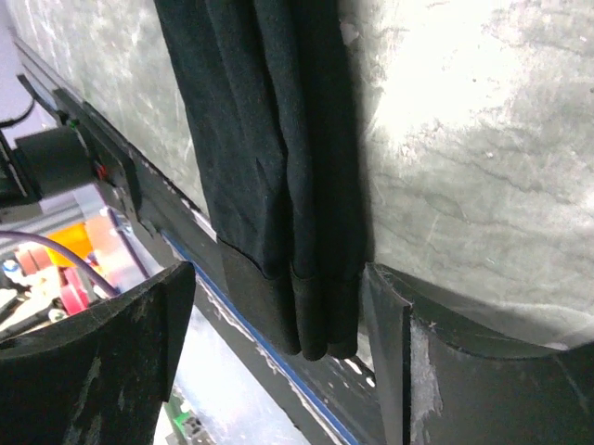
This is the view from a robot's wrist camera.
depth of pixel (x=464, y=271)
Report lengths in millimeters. Pixel (x=464, y=271) sits about 119 millimeters away.
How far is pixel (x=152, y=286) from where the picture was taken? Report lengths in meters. 0.116 meters, roughly.
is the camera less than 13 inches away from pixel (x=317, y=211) Yep
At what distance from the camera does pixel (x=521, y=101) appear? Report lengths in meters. The depth is 0.088 meters.
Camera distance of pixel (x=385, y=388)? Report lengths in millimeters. I'd estimate 114 millimeters.
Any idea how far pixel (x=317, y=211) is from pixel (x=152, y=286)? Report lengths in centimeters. Around 6.1 centimeters, point to point.
